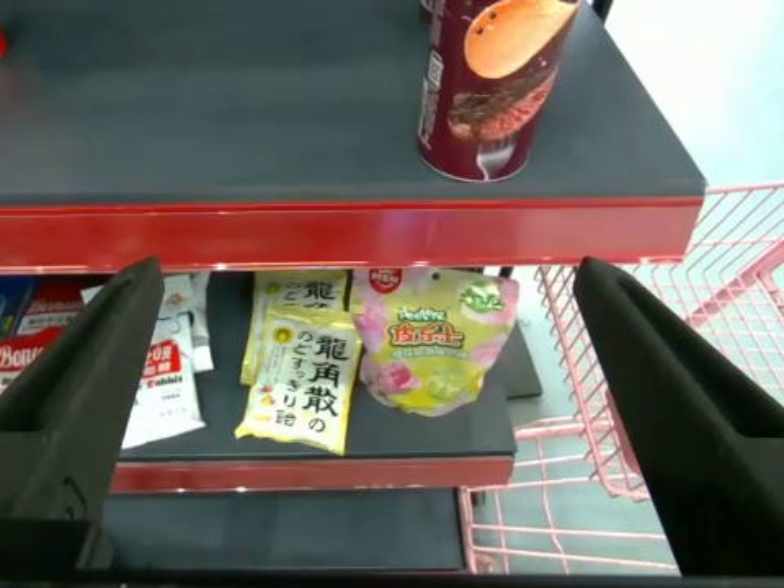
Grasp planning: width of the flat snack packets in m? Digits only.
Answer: 0.117
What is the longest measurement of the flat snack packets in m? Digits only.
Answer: 0.182
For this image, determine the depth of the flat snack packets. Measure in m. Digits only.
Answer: 0.680
